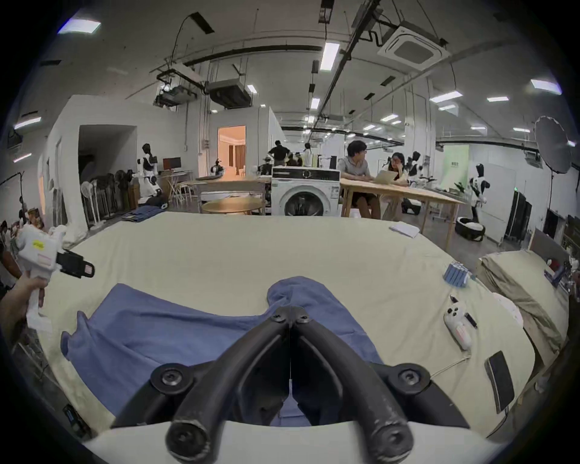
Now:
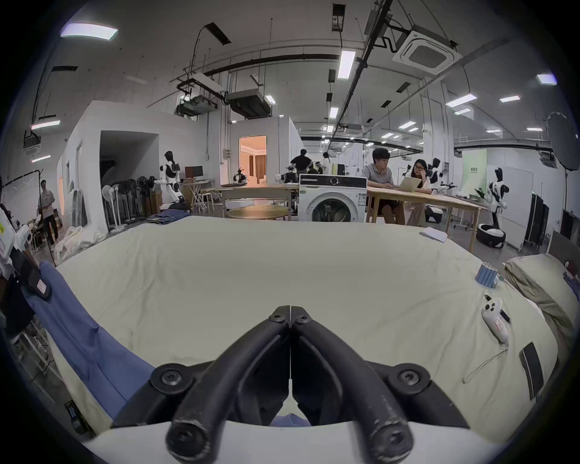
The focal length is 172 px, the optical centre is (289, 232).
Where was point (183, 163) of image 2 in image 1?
[161, 155]
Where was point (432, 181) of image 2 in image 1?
[411, 174]
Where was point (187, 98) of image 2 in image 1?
[166, 88]
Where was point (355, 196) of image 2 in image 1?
[328, 189]
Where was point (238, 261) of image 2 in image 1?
[202, 259]
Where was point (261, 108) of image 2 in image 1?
[241, 98]
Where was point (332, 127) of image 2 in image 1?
[313, 117]
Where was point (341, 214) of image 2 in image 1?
[316, 206]
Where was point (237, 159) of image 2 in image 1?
[216, 150]
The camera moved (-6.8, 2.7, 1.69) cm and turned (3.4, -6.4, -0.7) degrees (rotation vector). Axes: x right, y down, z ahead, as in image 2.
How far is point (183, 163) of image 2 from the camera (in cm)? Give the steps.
Same point in image 1: (161, 155)
Lens distortion: too large to triangulate
Estimated depth ≈ 464.0 cm
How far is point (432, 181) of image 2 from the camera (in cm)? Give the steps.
Same point in image 1: (411, 174)
Lens distortion: too large to triangulate
Estimated depth ≈ 299.1 cm
